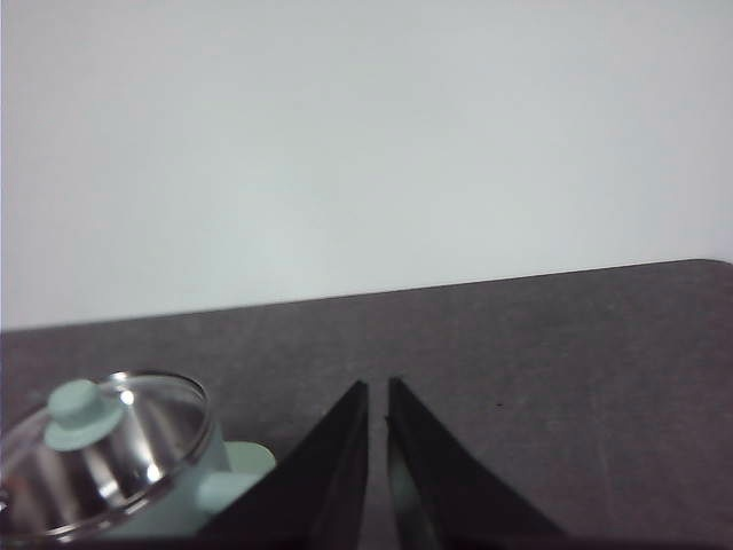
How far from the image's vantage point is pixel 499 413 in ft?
1.758

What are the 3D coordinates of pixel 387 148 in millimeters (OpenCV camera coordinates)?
(17, -178, 736)

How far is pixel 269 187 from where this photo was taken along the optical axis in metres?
0.769

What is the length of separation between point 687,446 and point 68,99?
860 millimetres

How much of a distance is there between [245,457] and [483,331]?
0.355 m

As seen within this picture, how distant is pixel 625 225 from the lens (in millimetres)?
766

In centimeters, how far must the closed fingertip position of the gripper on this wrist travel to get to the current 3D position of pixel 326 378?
52.1

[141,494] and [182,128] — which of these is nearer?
[141,494]

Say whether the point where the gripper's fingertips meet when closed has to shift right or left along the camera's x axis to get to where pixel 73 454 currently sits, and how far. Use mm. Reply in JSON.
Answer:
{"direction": "left", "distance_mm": 224}

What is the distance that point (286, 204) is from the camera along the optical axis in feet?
2.557

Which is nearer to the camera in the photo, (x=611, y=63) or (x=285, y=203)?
(x=611, y=63)

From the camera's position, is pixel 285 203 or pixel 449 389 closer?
pixel 449 389

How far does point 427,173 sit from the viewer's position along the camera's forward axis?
2.457 feet

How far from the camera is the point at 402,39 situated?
677 mm

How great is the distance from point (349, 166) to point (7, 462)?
532mm

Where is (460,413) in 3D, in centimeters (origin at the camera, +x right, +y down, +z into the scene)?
(9.0, 14.7, 54.4)

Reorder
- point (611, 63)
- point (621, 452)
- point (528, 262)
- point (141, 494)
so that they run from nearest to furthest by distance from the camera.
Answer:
1. point (141, 494)
2. point (621, 452)
3. point (611, 63)
4. point (528, 262)

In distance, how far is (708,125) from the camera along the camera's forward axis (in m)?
0.701

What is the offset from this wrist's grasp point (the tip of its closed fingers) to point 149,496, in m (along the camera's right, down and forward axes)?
(-0.134, 0.102, 0.181)

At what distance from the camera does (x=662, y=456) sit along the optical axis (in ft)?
1.501

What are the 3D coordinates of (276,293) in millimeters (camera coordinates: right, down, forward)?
(-162, 34, 844)

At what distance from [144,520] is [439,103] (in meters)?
0.596

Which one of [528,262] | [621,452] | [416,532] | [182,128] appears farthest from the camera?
[528,262]

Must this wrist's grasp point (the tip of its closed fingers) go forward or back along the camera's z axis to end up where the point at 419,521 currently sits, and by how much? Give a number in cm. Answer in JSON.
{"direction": "back", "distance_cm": 4.1}

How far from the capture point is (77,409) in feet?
1.075

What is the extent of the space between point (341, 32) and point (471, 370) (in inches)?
18.19

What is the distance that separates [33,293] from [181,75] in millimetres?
460
